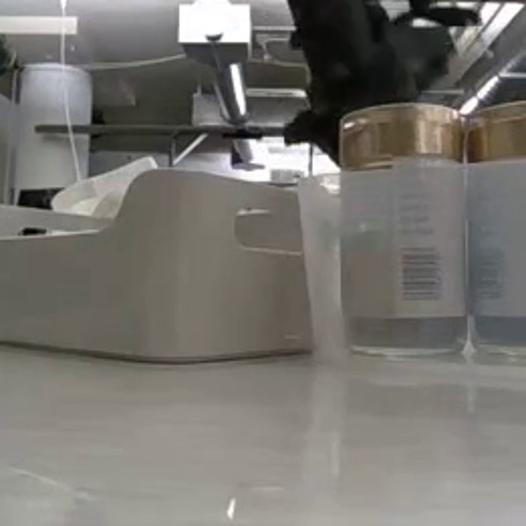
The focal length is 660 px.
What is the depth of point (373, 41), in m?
0.401
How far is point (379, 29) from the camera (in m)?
0.402
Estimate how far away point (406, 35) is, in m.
0.402
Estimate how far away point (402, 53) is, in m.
0.399
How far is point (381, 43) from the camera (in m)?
0.398
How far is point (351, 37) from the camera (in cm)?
46.7
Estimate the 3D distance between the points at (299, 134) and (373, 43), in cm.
14.4
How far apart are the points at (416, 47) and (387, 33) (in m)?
0.020
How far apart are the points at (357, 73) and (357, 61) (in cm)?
0.8
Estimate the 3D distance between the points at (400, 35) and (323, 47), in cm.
8.4
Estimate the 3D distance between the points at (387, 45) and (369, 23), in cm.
9.0
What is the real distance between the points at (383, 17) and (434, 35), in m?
0.085
